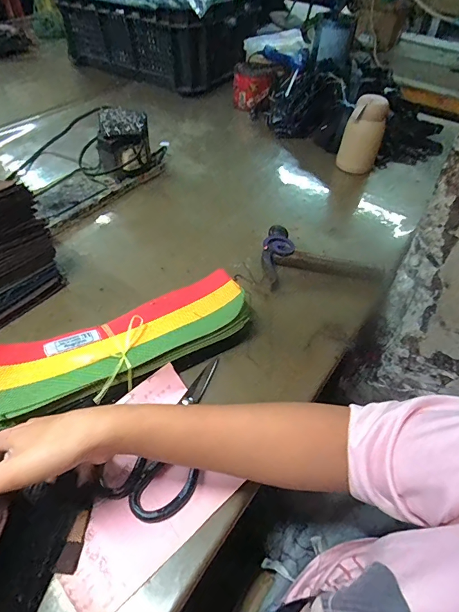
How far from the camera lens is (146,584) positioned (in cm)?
33.3

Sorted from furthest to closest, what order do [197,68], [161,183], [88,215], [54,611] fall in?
[197,68]
[161,183]
[88,215]
[54,611]

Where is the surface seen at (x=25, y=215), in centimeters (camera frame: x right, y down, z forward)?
(-26.3, -11.7, 49.3)

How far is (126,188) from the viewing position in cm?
72.8

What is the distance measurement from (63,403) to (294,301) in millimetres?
340

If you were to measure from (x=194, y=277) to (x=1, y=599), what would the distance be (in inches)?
16.52

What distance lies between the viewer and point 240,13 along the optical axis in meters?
1.046

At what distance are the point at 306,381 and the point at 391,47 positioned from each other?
1.405 metres

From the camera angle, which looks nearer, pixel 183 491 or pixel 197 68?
pixel 183 491

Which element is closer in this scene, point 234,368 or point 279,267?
point 234,368

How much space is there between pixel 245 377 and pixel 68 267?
1.069ft

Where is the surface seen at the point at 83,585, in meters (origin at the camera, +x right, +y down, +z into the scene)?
(-0.125, 0.240, 0.328)

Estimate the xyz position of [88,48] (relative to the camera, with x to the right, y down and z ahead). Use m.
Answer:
(-0.419, -0.765, 1.135)

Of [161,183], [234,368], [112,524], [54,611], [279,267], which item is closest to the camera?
[54,611]

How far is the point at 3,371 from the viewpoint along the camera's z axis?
1.314ft

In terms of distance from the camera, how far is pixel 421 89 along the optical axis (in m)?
1.002

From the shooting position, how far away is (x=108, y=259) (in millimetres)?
606

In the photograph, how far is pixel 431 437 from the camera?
0.264m

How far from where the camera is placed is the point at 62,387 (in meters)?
0.406

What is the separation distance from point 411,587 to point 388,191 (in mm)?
769

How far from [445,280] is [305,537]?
0.371 metres

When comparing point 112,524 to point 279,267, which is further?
point 279,267

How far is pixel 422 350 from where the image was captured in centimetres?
55.1
